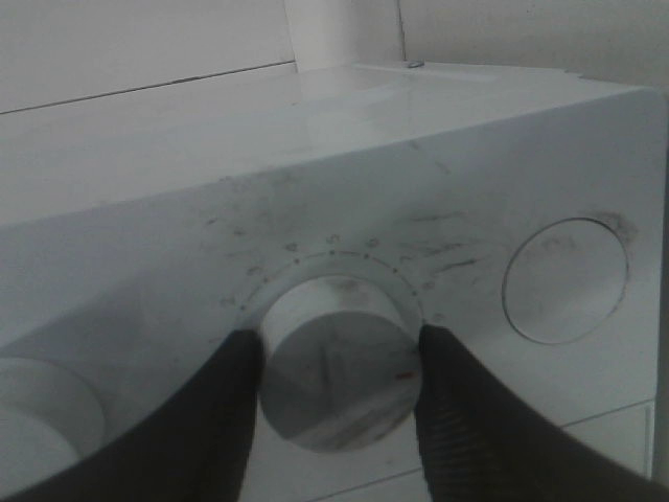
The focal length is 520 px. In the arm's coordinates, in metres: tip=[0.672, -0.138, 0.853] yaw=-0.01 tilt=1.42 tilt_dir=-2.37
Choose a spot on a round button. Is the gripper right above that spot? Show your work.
Round button: at (566, 279)
Where the gripper would land: (335, 366)
Error right in the picture ≈ -0.010 m, after correcting for the viewing angle (in raw pixels, the point is right of the landing spot)
Error up in the picture ≈ -0.006 m, after correcting for the viewing angle (in raw pixels, the point is above the landing spot)
Picture right, in the arm's axes = (cos(yaw), sin(yaw)) = (cos(-0.01), sin(-0.01)) = (1.000, -0.010)
Picture up, in the arm's axes = (-sin(yaw), cos(yaw)) = (0.010, 1.000)
Move = error right × picture right + error up × picture up = -0.010 × (1.000, -0.010) + (-0.006) × (0.010, 1.000) = (-0.010, -0.006) m
Target = tip + move = (0.672, -0.138) + (-0.010, -0.006) = (0.662, -0.144) m
Distance to move = √((-0.010)² + (-0.006)²) = 0.012 m
Lined up (within 0.02 m)? 0.012 < 0.02, so yes
